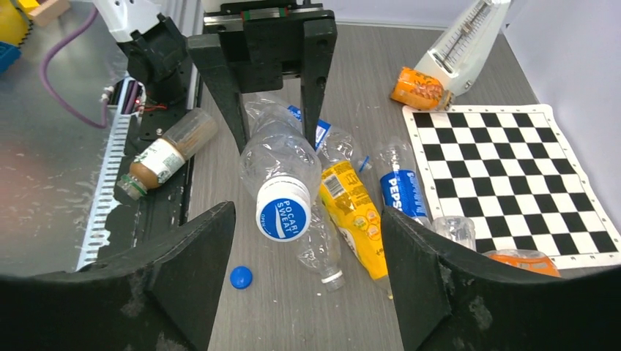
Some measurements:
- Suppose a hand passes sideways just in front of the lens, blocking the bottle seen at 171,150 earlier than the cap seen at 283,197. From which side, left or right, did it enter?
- left
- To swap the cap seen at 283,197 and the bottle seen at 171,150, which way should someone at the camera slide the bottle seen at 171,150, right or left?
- right
